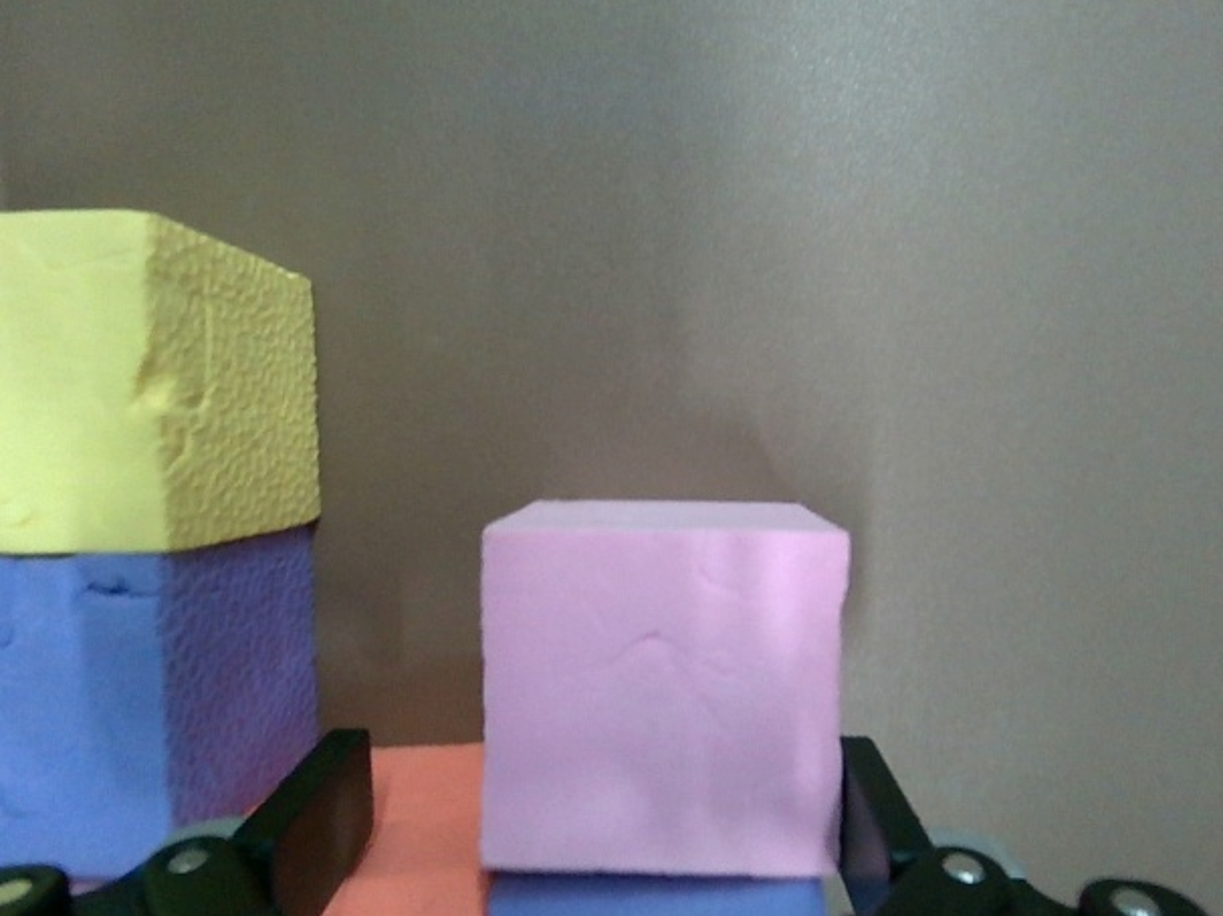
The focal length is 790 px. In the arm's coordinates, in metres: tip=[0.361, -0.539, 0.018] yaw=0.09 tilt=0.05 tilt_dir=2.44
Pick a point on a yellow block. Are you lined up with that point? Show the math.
Yellow block: pixel (158, 426)
Where the gripper would land: (603, 776)
Offset right in the picture ~ -0.073 m
Offset up in the picture ~ 0.074 m
Picture right, in the arm's axes = (cos(yaw), sin(yaw)) = (cos(0.09), sin(0.09)) = (0.996, 0.090)
Picture up, in the arm's axes = (-sin(yaw), cos(yaw)) = (-0.090, 0.996)
Move = offset right * picture right + offset up * picture up = -0.073 * (0.996, 0.090) + 0.074 * (-0.090, 0.996) = (-0.079, 0.067) m
Target = tip + move = (0.361, -0.539) + (-0.079, 0.067) = (0.282, -0.472) m
Length of the move = sqrt((-0.079)**2 + 0.067**2) = 0.104 m
Lined up (within 0.02 m)? 0.104 >= 0.02, so no
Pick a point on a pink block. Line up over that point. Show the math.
Pink block: pixel (660, 634)
Where the gripper would land: (603, 776)
Offset right in the picture ~ 0.014 m
Offset up in the picture ~ 0.038 m
Picture right, in the arm's axes = (cos(yaw), sin(yaw)) = (cos(0.09), sin(0.09)) = (0.996, 0.090)
Picture up, in the arm's axes = (-sin(yaw), cos(yaw)) = (-0.090, 0.996)
Move = offset right * picture right + offset up * picture up = 0.014 * (0.996, 0.090) + 0.038 * (-0.090, 0.996) = (0.011, 0.039) m
Target = tip + move = (0.361, -0.539) + (0.011, 0.039) = (0.372, -0.500) m
Length of the move = sqrt(0.011**2 + 0.039**2) = 0.041 m
Lined up before moving (within 0.02 m)? 0.041 >= 0.02, so no
